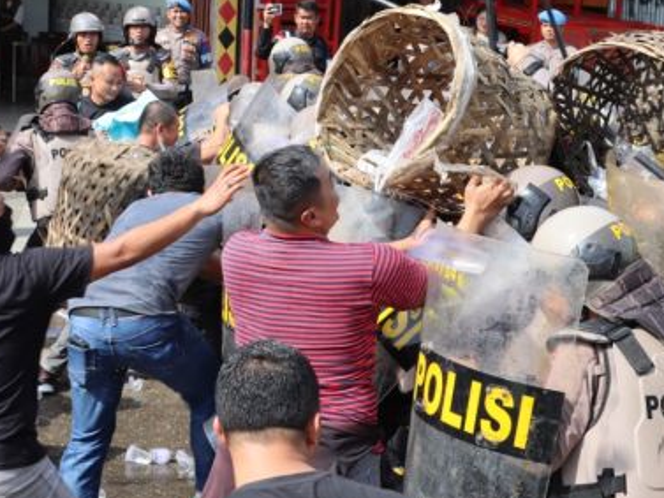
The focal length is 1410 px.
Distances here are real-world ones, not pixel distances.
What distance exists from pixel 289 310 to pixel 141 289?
866 millimetres

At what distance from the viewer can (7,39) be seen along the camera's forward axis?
16383 millimetres

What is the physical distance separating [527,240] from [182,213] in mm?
1389

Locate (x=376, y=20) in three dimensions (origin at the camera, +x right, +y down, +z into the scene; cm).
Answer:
(18, -96, 585)

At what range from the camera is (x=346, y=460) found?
4.24 m

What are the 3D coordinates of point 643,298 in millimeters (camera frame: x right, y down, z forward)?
(879, 138, 4000)

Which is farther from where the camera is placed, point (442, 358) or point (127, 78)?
point (127, 78)

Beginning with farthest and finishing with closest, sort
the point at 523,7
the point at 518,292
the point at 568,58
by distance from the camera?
the point at 523,7 > the point at 568,58 > the point at 518,292

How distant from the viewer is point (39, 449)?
405cm

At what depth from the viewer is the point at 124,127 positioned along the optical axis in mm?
6978

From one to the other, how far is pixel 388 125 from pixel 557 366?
257cm

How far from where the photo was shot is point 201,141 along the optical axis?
237 inches

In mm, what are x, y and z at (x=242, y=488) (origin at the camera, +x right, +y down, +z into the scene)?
(-169, 448, 2660)

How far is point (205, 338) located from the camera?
535 cm

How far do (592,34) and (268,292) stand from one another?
356 inches

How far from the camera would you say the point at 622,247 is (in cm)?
434

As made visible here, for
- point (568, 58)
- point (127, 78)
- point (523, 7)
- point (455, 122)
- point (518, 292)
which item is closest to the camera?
point (518, 292)

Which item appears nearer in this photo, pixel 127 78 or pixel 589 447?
pixel 589 447

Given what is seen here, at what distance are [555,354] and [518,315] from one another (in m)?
0.14

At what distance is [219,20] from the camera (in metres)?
13.5

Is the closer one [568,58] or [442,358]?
[442,358]

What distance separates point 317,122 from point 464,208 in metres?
1.13

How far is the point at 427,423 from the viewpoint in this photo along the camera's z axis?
13.1ft
